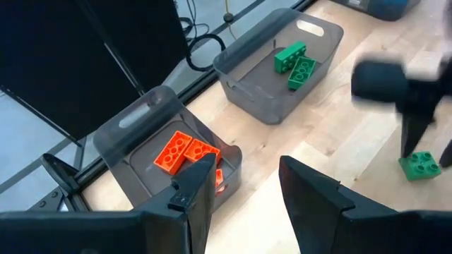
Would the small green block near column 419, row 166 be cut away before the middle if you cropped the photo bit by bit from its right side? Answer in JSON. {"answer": "yes"}
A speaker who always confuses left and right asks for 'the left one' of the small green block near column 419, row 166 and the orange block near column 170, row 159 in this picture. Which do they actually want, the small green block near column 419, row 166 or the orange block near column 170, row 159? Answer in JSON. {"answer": "the small green block"}
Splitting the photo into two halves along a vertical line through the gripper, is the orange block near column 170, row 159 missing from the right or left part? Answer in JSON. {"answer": "right"}
